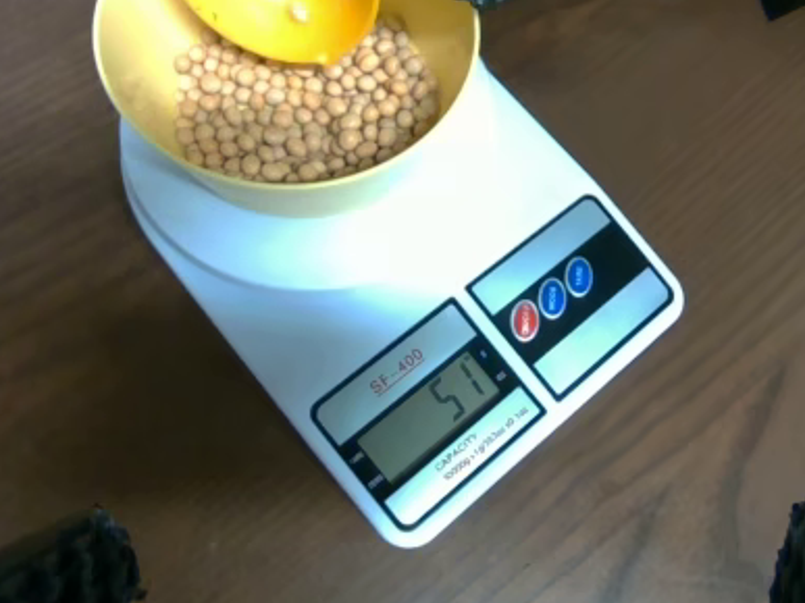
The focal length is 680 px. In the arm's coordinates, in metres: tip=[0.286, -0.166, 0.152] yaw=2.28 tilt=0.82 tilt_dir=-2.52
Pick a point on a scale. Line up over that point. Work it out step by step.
Scale: pixel (333, 287)
Going straight down, the gripper lands at: (416, 567)
Error right in the image ≈ -0.033 m
Error up in the image ≈ 0.095 m
Image right, in the arm's axes = (cos(yaw), sin(yaw)) = (cos(2.28), sin(2.28)) = (-0.651, 0.759)
Image up, in the arm's axes = (-sin(yaw), cos(yaw)) = (-0.759, -0.651)
Move = error right × image right + error up × image up = -0.033 × (-0.651, 0.759) + 0.095 × (-0.759, -0.651) = (-0.051, -0.087) m
Goal = tip + move = (0.286, -0.166) + (-0.051, -0.087) = (0.235, -0.253) m
Length of the move = √((-0.051)² + (-0.087)²) = 0.101 m
Already lined up (within 0.02 m)? 0.101 ≥ 0.02, so no
